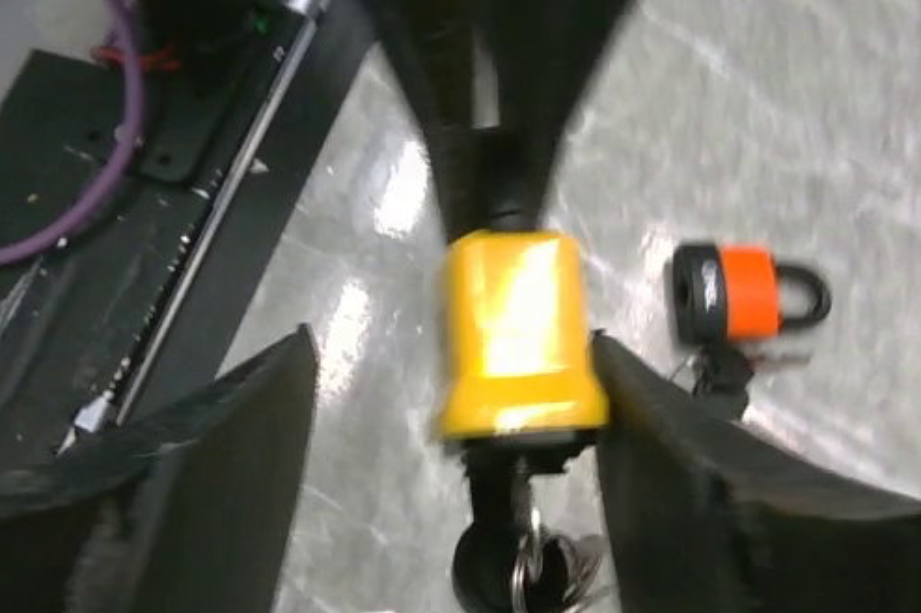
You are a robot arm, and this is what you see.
Compared with the fingertips, the yellow padlock seen at (524, 379) sits off to the side by 14 millimetres to the right.
Measured from the camera, the yellow padlock seen at (524, 379) is 117 millimetres away.
